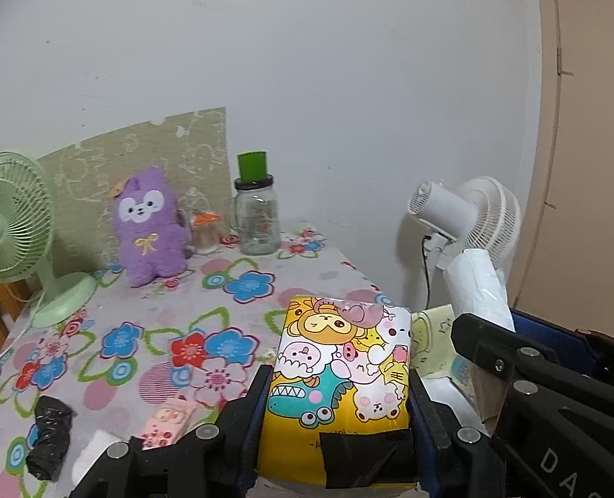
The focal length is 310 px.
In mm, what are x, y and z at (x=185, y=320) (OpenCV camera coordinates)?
(-174, 96, 411)

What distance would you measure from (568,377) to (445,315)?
202 millimetres

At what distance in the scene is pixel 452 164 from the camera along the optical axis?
82.8 centimetres

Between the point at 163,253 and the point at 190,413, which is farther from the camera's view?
the point at 163,253

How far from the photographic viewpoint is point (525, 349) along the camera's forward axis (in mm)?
79

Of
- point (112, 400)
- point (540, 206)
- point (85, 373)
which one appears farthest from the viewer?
point (540, 206)

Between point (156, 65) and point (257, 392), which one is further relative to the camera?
point (156, 65)

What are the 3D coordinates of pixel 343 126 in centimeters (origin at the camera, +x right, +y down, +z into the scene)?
(7.8, -28.7, 68.1)

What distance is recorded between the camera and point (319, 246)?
0.60 m

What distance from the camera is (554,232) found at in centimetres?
85.7

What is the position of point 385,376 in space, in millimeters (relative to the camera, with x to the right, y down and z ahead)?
(27, 43, 98)

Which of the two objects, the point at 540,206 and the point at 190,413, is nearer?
the point at 190,413

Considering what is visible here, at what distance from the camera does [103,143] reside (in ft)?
1.67

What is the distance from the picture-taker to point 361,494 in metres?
0.07

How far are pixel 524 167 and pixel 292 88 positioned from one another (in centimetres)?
86.8

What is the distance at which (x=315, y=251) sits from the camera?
0.58 metres

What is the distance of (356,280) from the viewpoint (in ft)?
1.58

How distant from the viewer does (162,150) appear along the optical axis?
567mm

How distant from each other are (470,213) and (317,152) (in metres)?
0.39

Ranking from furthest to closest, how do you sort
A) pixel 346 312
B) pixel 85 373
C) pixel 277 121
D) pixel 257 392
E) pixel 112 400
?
pixel 277 121, pixel 85 373, pixel 112 400, pixel 346 312, pixel 257 392

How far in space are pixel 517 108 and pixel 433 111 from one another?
1.326ft

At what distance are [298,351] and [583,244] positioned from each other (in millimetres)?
1117
